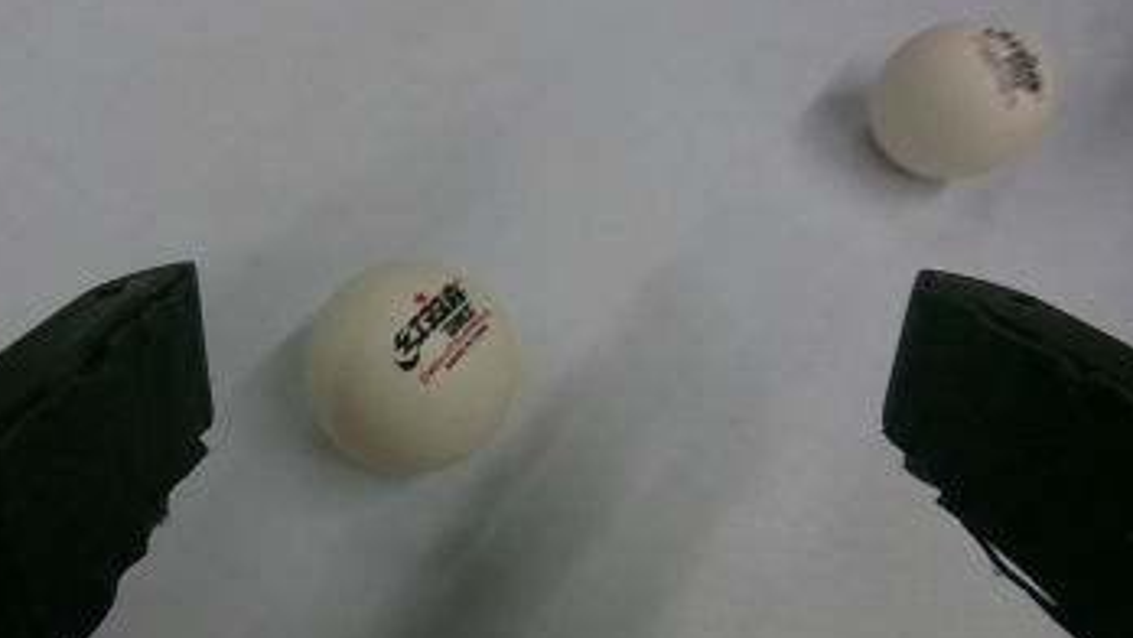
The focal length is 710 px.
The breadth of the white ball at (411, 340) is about 37 mm.
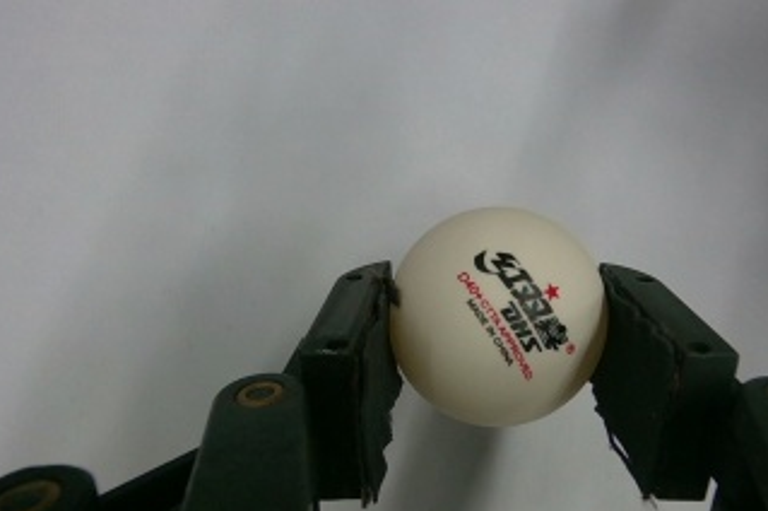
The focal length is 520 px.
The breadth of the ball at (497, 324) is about 33 mm.
